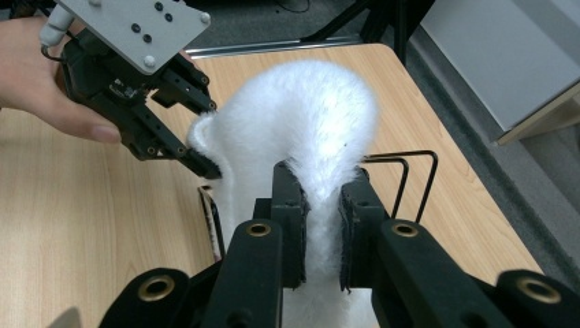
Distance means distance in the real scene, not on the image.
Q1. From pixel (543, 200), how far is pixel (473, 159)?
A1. The 3D distance between pixel (543, 200) and pixel (473, 159) comes to 31 cm.

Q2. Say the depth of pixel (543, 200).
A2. The z-distance from the camera to pixel (543, 200) is 121 cm.

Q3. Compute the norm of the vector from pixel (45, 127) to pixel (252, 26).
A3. Measured in 3D, the distance from pixel (45, 127) to pixel (252, 26) is 125 cm.

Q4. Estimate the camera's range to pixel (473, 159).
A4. Looking through the camera, pixel (473, 159) is about 126 cm away.

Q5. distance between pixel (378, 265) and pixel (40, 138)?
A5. The direct distance between pixel (378, 265) and pixel (40, 138) works out to 41 cm.

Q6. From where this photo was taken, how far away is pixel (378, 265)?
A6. The distance from the camera to pixel (378, 265) is 8 cm.

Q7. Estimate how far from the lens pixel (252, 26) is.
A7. From the lens, pixel (252, 26) is about 143 cm away.

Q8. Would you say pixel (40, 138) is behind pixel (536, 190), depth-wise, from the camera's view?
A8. No.

